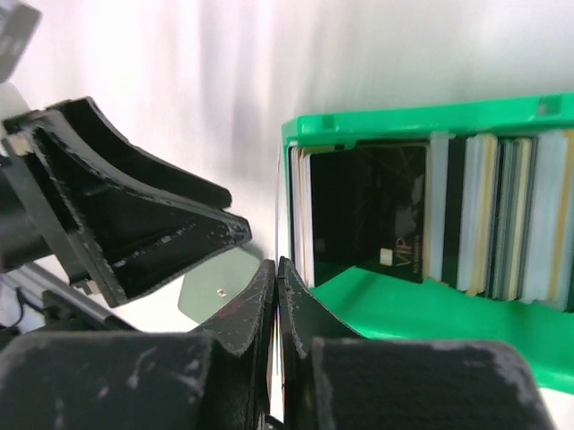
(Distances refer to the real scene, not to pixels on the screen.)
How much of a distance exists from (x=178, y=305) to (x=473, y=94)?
1.047ft

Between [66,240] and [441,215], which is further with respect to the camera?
[441,215]

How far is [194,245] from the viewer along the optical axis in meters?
0.20

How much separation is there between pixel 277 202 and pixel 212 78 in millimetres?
121

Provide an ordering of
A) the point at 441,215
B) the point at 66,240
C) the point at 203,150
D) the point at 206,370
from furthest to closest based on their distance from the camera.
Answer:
the point at 203,150
the point at 441,215
the point at 66,240
the point at 206,370

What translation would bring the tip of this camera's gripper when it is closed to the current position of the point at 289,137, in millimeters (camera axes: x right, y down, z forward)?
(5, -66, 49)

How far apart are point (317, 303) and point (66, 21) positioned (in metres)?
0.45

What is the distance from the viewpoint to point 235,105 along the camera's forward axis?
0.29 meters

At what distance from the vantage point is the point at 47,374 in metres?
0.03

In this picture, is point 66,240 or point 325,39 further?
point 325,39

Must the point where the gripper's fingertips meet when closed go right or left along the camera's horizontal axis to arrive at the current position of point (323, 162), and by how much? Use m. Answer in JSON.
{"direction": "right", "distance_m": 0.026}

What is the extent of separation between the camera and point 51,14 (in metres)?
0.40

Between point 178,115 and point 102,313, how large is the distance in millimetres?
308

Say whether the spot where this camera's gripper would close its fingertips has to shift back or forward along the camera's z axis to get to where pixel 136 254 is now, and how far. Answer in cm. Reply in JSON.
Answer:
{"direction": "forward", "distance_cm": 3.6}

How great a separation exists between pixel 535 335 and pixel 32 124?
0.25m

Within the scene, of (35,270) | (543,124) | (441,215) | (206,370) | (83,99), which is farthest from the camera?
(35,270)

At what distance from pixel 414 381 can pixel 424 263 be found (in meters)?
0.20

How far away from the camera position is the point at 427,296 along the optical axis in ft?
0.69

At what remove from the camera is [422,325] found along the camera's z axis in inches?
7.36

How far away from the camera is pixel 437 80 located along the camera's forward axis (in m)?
0.21

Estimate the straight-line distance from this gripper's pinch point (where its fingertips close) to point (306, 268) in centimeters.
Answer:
7.7

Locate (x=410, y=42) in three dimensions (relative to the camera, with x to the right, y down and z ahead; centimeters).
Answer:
(7.6, -10.9, 21.5)

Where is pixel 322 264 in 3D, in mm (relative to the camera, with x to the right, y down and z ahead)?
(23, 30, 229)

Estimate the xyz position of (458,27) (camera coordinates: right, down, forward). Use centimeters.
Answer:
(9.9, -11.0, 20.1)

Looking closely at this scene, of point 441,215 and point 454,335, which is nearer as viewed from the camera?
point 454,335

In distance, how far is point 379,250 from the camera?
0.24 m

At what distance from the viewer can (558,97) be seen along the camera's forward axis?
0.13 meters
